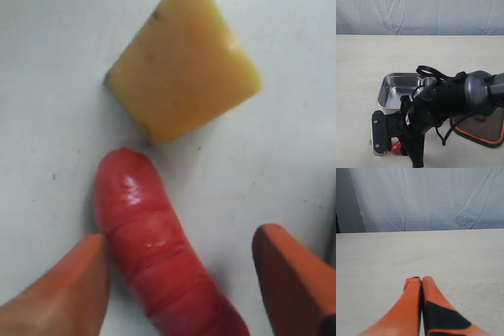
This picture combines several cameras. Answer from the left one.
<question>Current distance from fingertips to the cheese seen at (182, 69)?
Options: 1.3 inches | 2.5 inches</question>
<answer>2.5 inches</answer>
